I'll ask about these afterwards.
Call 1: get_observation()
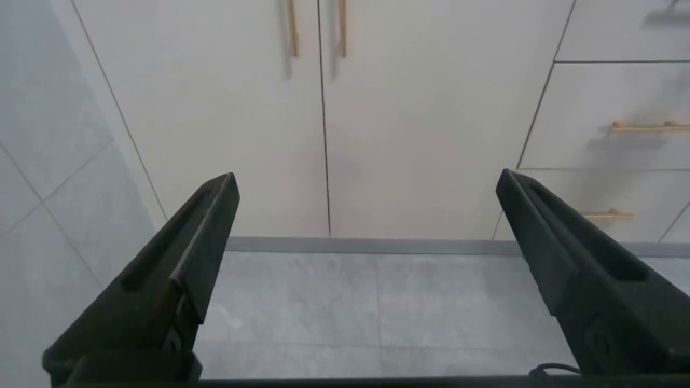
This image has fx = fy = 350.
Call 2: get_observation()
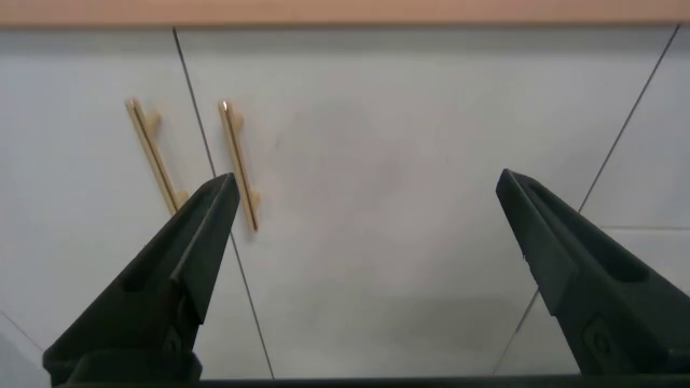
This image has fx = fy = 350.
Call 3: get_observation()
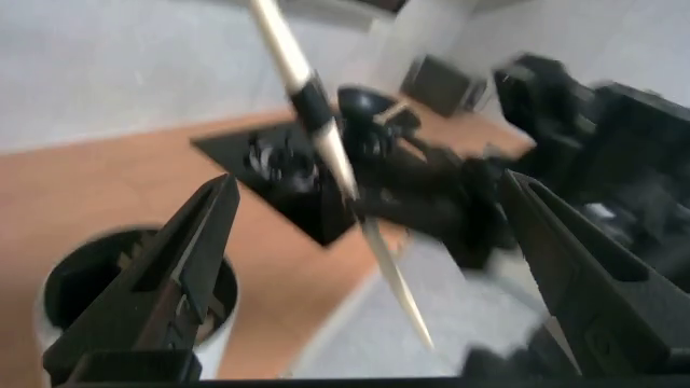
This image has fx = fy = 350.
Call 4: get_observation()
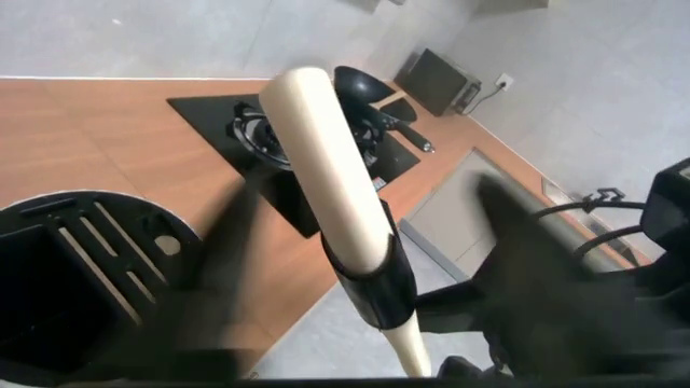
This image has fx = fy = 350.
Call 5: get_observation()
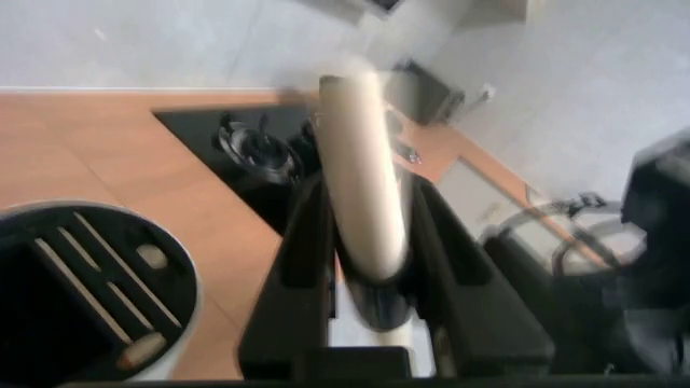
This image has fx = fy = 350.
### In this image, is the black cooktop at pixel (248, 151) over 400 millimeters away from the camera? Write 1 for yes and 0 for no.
1

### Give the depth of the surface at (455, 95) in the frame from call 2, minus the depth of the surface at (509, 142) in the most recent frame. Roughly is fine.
-1899 millimeters

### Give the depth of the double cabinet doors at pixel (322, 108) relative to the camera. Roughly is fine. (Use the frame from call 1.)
687 millimeters

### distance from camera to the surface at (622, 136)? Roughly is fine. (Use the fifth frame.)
2008 millimeters

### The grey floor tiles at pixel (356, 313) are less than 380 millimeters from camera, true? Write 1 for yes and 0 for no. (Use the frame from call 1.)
0

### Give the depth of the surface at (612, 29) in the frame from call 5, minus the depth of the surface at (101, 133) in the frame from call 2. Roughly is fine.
1567 millimeters

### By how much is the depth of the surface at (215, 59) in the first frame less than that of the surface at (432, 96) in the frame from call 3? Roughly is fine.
1411 millimeters

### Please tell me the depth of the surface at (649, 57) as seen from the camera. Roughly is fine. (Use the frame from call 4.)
1841 millimeters

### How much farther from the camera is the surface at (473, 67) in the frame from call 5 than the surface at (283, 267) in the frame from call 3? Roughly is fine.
1592 millimeters

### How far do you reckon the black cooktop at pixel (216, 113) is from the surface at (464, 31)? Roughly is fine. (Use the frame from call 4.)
1943 millimeters

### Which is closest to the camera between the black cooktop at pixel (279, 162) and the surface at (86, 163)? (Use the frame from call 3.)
the surface at (86, 163)

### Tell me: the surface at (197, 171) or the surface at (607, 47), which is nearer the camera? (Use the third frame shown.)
the surface at (197, 171)

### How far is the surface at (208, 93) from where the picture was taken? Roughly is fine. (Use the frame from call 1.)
664 millimeters

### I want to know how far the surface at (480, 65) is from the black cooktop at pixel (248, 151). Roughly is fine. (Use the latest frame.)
1913 millimeters

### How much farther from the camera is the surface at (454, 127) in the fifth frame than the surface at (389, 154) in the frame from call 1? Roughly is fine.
1616 millimeters

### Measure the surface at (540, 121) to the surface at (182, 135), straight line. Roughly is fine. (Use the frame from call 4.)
2163 millimeters

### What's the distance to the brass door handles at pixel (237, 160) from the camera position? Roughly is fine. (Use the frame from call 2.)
328 millimeters

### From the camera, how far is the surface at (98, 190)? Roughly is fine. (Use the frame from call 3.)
587 millimeters

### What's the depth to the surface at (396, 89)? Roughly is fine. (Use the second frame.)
297 millimeters

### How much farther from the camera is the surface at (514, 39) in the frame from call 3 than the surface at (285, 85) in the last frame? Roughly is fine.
863 millimeters

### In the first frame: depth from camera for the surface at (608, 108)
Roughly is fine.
690 millimeters

